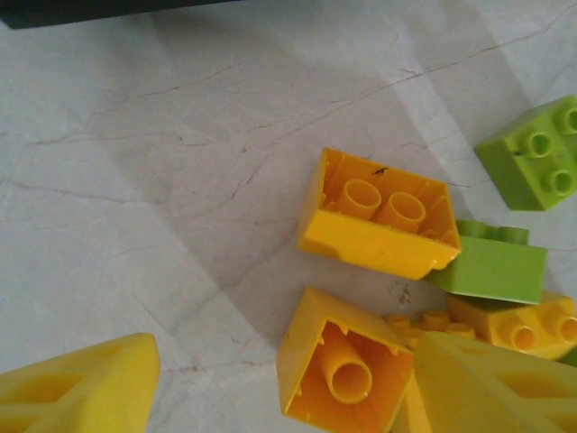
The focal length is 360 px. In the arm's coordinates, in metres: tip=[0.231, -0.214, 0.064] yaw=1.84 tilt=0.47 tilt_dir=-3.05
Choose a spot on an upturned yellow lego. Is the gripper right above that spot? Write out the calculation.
Upturned yellow lego: pixel (343, 370)
Spot straight below the gripper: (273, 306)
Gap right in the picture ≈ 0.019 m
Gap up in the picture ≈ -0.011 m
Picture right, in the arm's axes = (cos(yaw), sin(yaw)) = (cos(1.84), sin(1.84)) = (-0.266, 0.964)
Picture up, in the arm's axes = (-sin(yaw), cos(yaw)) = (-0.964, -0.266)
Move = gap right · picture right + gap up · picture up = 0.019 · (-0.266, 0.964) + (-0.011) · (-0.964, -0.266) = (0.006, 0.021) m
Target = tip + move = (0.231, -0.214) + (0.006, 0.021) = (0.237, -0.193) m
Distance to move = √(0.006² + 0.021²) = 0.022 m
Lined up (within 0.02 m)? 0.022 ≥ 0.02, so no
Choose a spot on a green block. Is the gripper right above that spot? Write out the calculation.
Green block: pixel (491, 262)
Spot straight below the gripper: (273, 306)
Gap right in the picture ≈ 0.069 m
Gap up in the picture ≈ 0.020 m
Picture right, in the arm's axes = (cos(yaw), sin(yaw)) = (cos(1.84), sin(1.84)) = (-0.266, 0.964)
Picture up, in the arm's axes = (-sin(yaw), cos(yaw)) = (-0.964, -0.266)
Move = gap right · picture right + gap up · picture up = 0.069 · (-0.266, 0.964) + 0.020 · (-0.964, -0.266) = (-0.038, 0.061) m
Target = tip + move = (0.231, -0.214) + (-0.038, 0.061) = (0.193, -0.153) m
Distance to move = √((-0.038)² + 0.061²) = 0.072 m
Lined up (within 0.02 m)? 0.072 ≥ 0.02, so no
